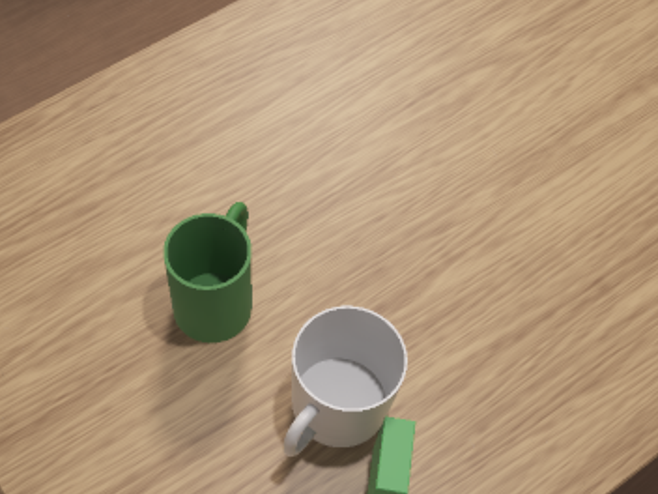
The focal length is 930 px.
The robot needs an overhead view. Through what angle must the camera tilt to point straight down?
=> ~31°
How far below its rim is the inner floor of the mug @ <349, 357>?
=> ~3.5in
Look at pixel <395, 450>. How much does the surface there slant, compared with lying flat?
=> ~0°
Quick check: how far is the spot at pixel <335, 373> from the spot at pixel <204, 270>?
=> ~5.7in
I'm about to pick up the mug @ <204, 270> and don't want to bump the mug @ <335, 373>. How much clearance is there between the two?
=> ~2.4in
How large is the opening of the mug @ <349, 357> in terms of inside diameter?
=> ~3.2in
